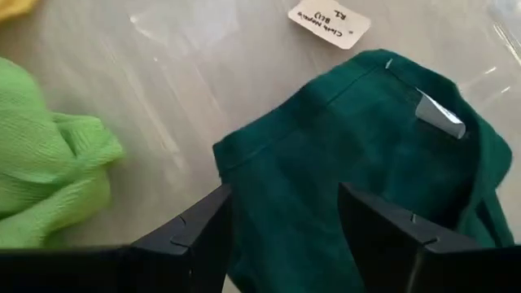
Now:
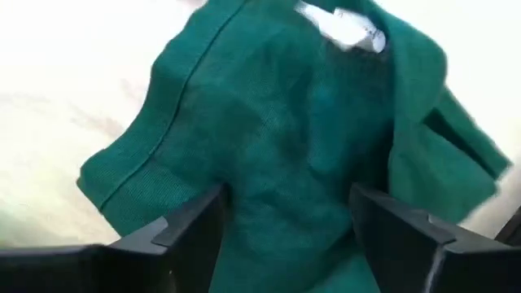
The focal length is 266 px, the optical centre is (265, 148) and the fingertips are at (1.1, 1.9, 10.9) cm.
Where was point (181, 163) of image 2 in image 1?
[292, 161]
